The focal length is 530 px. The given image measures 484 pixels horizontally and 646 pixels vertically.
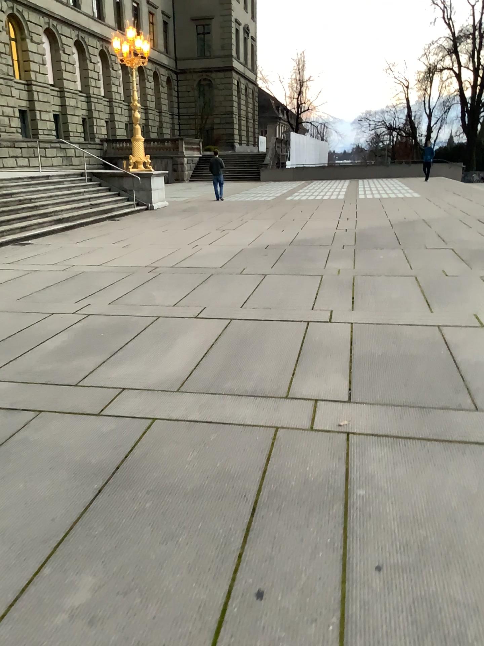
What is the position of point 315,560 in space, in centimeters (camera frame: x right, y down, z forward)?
(28, 94, 205)

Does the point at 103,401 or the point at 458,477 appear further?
the point at 103,401

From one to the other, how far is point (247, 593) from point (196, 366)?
2.25 m

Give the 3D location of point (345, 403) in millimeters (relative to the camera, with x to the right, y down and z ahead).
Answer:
(658, 553, 3369)

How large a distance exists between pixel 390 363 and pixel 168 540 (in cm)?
239

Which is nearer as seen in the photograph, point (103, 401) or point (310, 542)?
point (310, 542)

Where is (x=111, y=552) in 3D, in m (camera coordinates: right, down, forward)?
(-0.51, 0.93, 2.11)

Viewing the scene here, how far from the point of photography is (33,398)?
11.5 feet

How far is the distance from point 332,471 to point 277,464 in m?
0.28

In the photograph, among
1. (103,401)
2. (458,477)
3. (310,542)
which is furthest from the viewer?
(103,401)

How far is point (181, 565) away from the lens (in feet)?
6.67

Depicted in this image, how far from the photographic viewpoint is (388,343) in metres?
4.45

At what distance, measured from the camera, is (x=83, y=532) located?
7.31ft

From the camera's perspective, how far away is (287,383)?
3.68 metres

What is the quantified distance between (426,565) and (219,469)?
1050mm

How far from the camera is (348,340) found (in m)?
4.51

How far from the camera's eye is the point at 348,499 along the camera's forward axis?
2.41 meters

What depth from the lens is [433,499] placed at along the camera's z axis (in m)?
2.40

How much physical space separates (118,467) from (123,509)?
0.36 metres

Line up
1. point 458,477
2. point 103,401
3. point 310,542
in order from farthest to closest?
point 103,401
point 458,477
point 310,542

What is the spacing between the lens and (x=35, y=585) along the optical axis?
1951 millimetres

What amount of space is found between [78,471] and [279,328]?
2.57 meters
